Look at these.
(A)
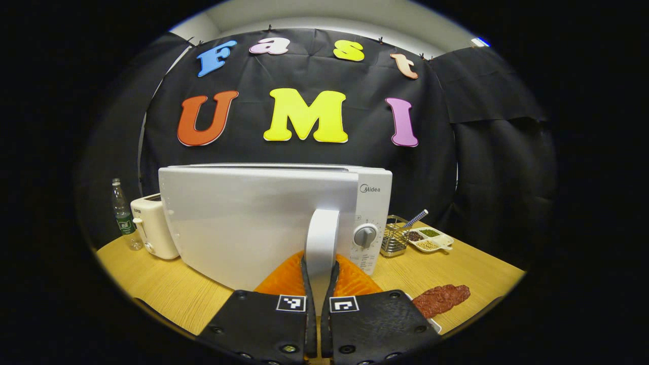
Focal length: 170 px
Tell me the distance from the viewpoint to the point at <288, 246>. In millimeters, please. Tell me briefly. I'd say 140 millimeters.
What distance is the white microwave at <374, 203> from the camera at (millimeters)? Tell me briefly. Maybe 224 millimeters.
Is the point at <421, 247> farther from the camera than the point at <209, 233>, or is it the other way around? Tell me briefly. The point at <421, 247>, it's more distant.
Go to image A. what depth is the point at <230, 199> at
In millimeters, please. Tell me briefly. It's 138 millimeters away.
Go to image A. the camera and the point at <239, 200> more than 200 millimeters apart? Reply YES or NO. NO.
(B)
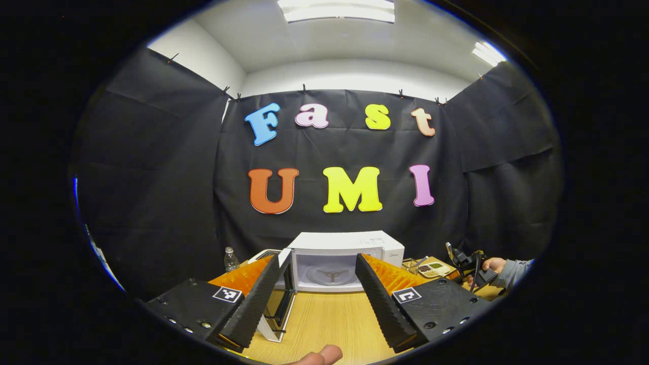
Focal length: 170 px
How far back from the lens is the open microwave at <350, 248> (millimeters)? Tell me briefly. That's 471 millimeters.
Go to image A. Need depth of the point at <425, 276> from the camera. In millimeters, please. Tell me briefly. About 241 millimeters from the camera.
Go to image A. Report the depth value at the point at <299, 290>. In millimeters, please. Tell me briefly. Roughly 79 millimeters from the viewpoint.
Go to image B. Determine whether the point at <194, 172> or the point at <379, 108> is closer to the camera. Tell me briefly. It looks like the point at <194, 172> is nearer.
